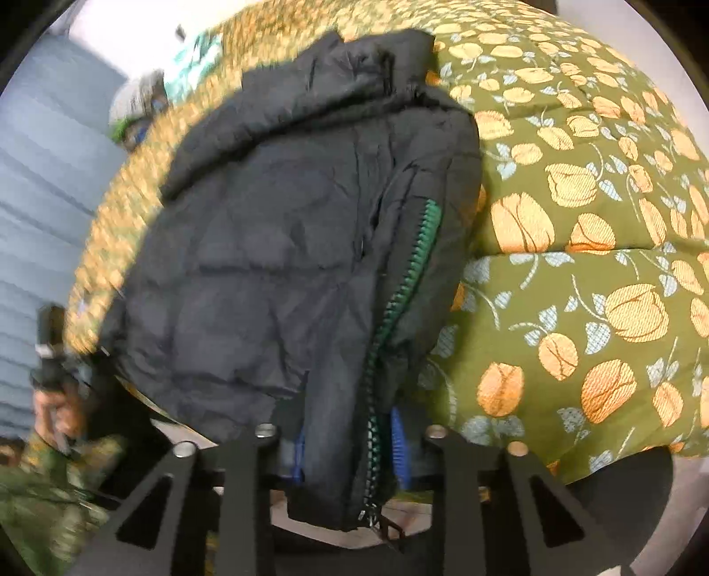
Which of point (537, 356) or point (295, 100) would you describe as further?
point (295, 100)

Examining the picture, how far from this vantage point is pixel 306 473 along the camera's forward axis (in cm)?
7.2

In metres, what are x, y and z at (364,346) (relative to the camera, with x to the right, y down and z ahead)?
(0.006, 0.014, 0.096)

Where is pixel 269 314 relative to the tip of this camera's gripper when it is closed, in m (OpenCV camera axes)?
(-0.053, -0.031, 0.046)

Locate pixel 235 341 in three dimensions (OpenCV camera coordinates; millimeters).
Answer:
(-77, 24, 177)

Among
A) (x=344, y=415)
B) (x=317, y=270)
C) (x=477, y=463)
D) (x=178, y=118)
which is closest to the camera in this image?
(x=477, y=463)

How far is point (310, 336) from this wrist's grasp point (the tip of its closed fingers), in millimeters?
41

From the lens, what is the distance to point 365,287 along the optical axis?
0.106 metres

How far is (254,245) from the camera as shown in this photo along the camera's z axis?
20.2cm

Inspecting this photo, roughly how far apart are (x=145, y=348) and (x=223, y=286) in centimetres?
14.8

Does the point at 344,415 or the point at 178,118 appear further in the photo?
the point at 178,118

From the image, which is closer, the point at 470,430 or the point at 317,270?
the point at 470,430

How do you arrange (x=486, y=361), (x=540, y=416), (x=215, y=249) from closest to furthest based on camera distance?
(x=540, y=416) < (x=486, y=361) < (x=215, y=249)

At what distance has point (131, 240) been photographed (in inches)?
18.12

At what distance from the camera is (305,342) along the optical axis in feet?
0.513

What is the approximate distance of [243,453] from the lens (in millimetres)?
67

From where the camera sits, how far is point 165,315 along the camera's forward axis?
0.228m

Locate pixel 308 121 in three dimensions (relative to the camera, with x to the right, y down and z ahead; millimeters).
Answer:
(-43, -199, 244)

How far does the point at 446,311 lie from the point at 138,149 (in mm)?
1714

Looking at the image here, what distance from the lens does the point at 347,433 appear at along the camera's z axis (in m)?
0.082

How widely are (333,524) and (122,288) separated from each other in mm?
457

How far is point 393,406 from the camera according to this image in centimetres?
9.5

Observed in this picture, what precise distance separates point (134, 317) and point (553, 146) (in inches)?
19.45

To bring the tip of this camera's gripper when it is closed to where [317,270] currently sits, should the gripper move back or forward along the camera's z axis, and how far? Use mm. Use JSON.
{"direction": "forward", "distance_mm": 44}

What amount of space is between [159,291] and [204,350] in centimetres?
13.4

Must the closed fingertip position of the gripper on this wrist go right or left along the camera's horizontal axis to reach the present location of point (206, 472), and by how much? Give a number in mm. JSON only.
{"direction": "left", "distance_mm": 42}
